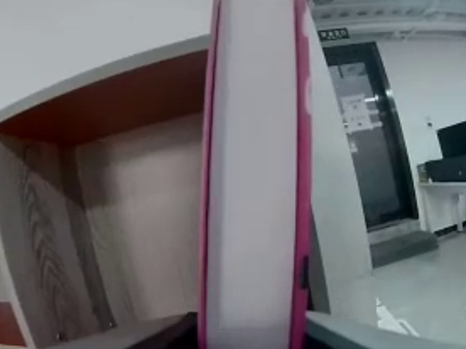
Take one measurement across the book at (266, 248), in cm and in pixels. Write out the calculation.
True size ≈ 3.5 cm
Opposite edges: (199, 247), (307, 250)
Size in the image = √((307 − 199)² + (250 − 247)²) = 108 px
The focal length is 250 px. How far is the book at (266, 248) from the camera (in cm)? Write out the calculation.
Depth = focal length × true size ÷ size in the image = 250 × 3.5 ÷ 108 = 8.1 cm
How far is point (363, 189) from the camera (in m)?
3.062
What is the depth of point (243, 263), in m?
0.078
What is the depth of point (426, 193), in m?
2.881
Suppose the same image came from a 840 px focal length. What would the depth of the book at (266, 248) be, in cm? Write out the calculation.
Depth = focal length × true size ÷ size in the image = 840 × 3.5 ÷ 108 = 27.2 cm
